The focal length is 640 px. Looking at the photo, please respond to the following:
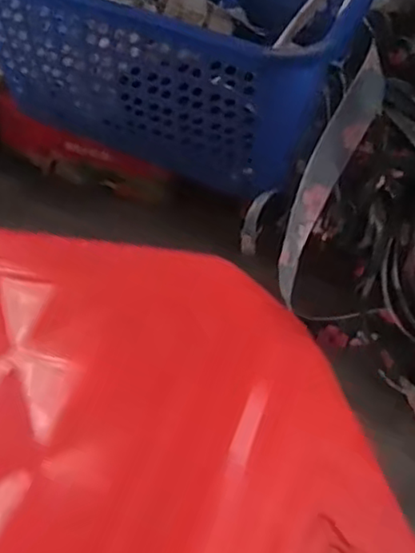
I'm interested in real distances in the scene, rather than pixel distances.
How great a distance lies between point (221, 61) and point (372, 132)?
0.719 ft

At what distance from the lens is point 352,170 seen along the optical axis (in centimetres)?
85.4

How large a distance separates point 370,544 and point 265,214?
695 mm

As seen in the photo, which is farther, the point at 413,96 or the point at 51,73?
the point at 51,73

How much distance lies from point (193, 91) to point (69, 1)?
0.730 feet

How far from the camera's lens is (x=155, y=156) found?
1.104 m

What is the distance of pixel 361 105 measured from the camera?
0.820 meters

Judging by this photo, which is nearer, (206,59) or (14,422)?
(14,422)

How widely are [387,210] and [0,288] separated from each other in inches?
25.77

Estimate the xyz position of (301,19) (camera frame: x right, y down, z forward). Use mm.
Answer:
(151, -415, 1013)

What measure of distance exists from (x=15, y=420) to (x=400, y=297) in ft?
2.456

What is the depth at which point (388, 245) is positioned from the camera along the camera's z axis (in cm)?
86.8

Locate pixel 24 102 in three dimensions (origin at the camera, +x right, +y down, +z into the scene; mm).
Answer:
(-338, -321, 1151)

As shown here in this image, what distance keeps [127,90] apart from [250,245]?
1.046 ft

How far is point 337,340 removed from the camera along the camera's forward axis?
1039 millimetres

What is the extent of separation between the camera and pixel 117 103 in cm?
102.5

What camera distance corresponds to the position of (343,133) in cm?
83.3

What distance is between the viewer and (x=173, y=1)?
1.203 meters

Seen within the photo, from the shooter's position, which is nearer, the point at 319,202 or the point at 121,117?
the point at 319,202

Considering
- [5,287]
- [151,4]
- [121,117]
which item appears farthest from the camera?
[151,4]

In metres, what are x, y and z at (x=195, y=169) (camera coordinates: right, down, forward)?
(-0.020, -0.182, 1.069)

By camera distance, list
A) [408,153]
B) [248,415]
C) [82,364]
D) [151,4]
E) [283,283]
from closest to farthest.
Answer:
[248,415] < [82,364] < [408,153] < [283,283] < [151,4]

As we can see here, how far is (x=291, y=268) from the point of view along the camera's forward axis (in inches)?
36.33
